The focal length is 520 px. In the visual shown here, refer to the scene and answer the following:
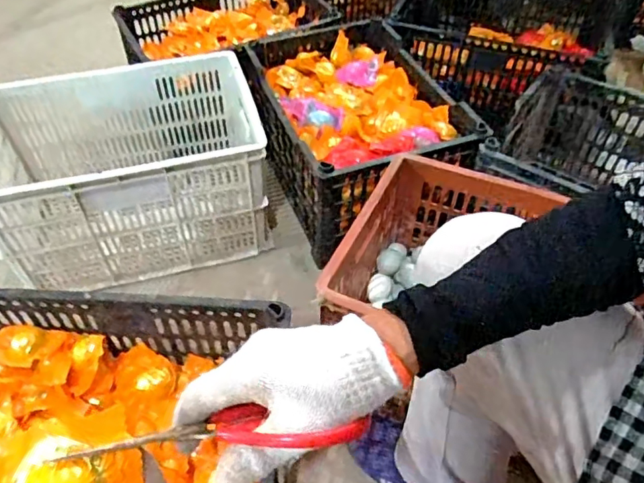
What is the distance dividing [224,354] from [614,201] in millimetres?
534

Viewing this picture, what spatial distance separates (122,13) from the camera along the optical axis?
118.5cm

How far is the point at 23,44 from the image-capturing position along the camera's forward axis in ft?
5.852

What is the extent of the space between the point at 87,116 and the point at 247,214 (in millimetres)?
389

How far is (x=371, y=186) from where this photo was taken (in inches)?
34.10

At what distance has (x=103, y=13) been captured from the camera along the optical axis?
6.060 ft

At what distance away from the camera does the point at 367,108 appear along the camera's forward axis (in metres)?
0.981

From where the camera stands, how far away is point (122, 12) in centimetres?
118.6

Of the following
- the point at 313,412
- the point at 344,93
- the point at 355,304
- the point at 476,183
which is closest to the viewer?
the point at 313,412

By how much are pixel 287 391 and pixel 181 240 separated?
67.5 centimetres

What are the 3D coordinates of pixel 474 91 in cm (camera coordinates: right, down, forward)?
(34.0, -33.5, 117.8)

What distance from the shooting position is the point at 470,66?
3.782 feet

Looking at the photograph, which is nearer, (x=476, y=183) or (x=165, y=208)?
(x=476, y=183)

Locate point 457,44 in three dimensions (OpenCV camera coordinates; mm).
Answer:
(287, -420, 1121)

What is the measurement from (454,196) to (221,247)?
17.31 inches

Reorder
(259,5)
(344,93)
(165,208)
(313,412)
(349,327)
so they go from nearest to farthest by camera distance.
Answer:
1. (313,412)
2. (349,327)
3. (165,208)
4. (344,93)
5. (259,5)

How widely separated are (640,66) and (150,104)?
47.59 inches

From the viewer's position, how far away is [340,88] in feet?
3.361

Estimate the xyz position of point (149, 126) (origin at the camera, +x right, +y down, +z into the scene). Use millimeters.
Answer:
(-357, -237, 1060)

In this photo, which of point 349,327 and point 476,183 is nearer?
point 349,327

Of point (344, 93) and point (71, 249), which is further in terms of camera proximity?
point (344, 93)

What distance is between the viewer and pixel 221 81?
103.6 centimetres

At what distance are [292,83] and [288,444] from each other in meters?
0.872
